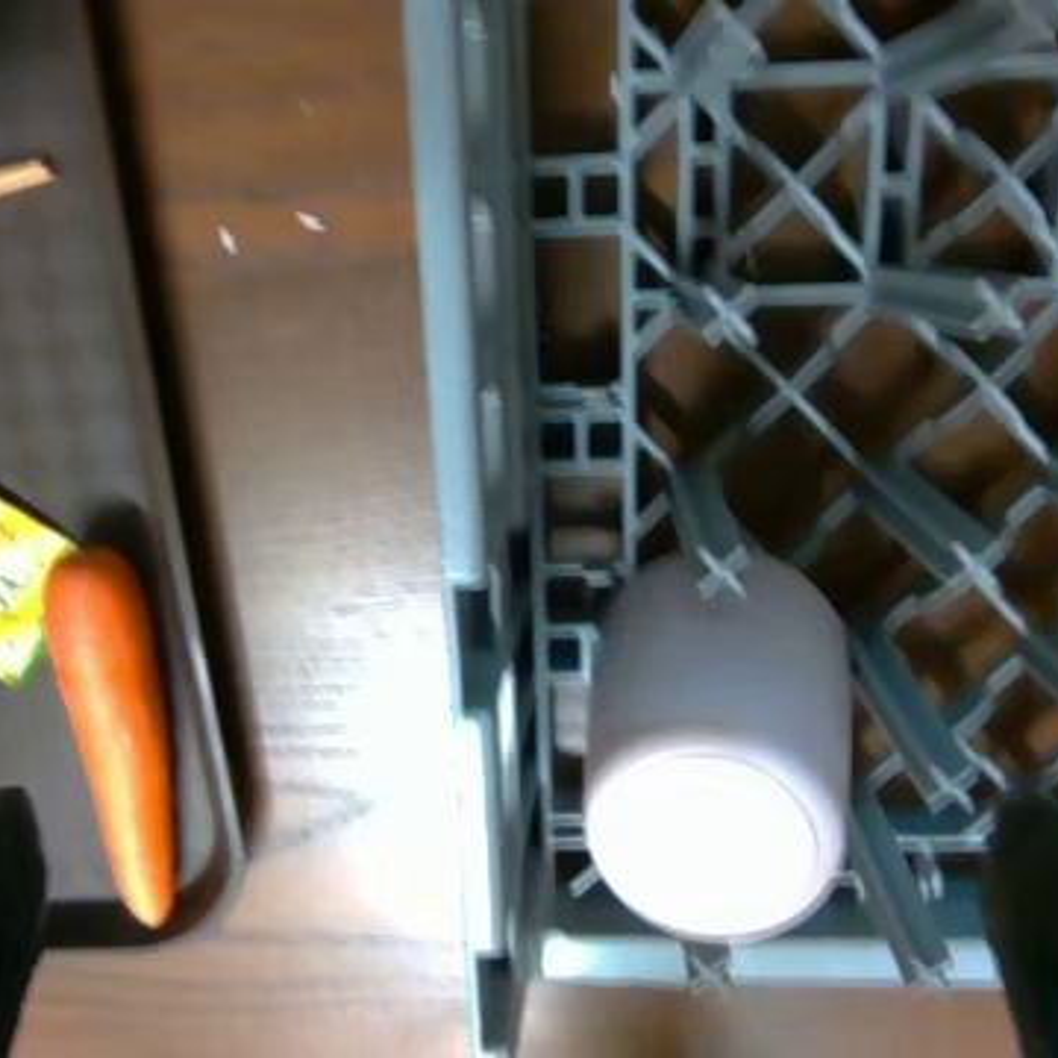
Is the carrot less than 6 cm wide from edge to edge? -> yep
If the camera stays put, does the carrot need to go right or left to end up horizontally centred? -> right
